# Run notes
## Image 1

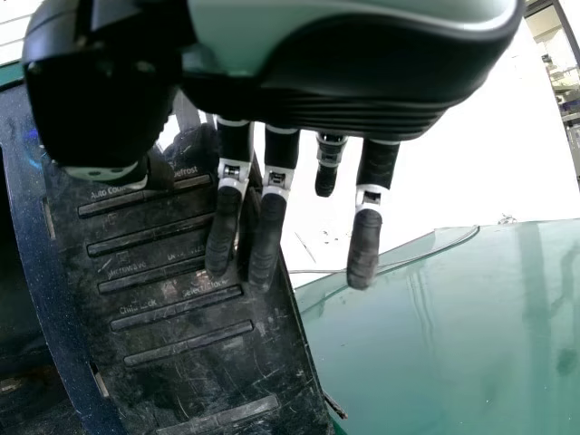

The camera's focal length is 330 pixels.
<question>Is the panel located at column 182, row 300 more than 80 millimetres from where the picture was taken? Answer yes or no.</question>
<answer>Yes.</answer>
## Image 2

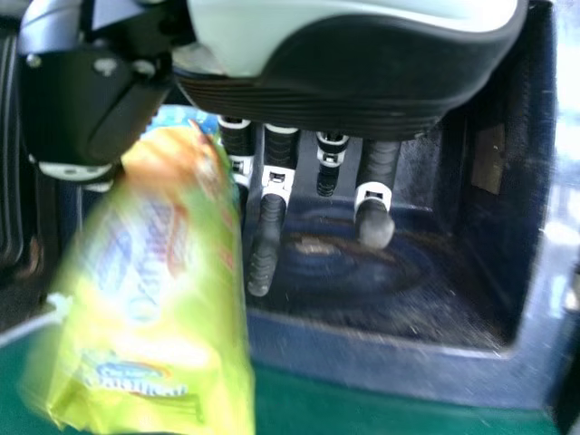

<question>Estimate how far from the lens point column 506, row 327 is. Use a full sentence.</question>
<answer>Looking through the camera, point column 506, row 327 is about 141 millimetres away.</answer>
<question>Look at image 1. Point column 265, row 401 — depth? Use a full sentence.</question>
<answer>Along the camera's viewing axis, point column 265, row 401 is 135 millimetres out.</answer>
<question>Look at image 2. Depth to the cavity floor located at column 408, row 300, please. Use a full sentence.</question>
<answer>The range from the camera to the cavity floor located at column 408, row 300 is 197 millimetres.</answer>
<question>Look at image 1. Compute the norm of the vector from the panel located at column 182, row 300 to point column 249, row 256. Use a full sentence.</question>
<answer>distance from the panel located at column 182, row 300 to point column 249, row 256 is roughly 35 millimetres</answer>
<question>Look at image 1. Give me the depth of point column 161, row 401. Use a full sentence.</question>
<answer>Point column 161, row 401 has a depth from the camera of 119 millimetres.</answer>
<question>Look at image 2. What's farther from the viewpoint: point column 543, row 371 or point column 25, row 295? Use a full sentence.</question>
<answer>Comparing point column 543, row 371 with point column 25, row 295, the object at greater depth is point column 25, row 295.</answer>
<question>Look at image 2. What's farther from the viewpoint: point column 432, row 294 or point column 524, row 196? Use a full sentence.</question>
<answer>Checking point column 432, row 294 against point column 524, row 196, the farther from the camera turns out to be point column 432, row 294.</answer>
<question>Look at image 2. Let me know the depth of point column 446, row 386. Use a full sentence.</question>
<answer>The camera is separated from point column 446, row 386 by 139 millimetres.</answer>
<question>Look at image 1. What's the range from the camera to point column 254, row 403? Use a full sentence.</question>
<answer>Relative to the camera, point column 254, row 403 sits at a depth of 133 millimetres.</answer>
